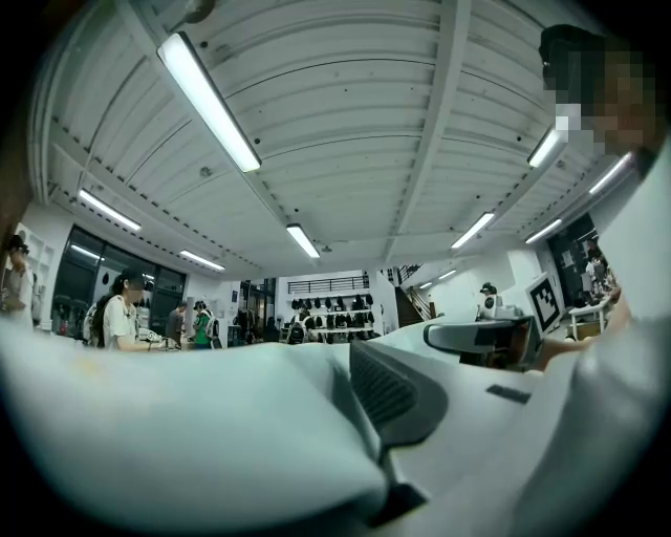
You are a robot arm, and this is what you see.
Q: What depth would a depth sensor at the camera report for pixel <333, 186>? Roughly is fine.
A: 1.9 m
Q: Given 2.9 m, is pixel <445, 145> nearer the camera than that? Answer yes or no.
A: yes
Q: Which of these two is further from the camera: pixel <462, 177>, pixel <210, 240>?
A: pixel <210, 240>
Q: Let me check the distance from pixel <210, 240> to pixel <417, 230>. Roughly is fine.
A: 4.4 m
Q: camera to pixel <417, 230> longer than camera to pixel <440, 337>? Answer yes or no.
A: yes
